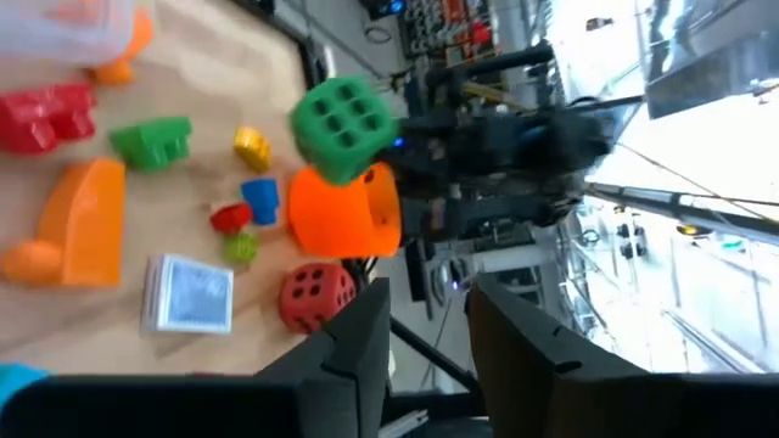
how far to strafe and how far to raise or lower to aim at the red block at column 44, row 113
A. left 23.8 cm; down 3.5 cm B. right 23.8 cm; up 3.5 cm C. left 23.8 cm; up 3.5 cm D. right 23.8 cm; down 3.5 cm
C
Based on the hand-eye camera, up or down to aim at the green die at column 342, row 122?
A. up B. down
A
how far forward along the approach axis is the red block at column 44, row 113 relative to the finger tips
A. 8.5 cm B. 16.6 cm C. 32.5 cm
B
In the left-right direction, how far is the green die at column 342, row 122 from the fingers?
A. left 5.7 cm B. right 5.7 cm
A
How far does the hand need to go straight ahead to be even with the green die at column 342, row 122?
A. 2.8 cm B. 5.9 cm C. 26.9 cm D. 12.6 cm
C
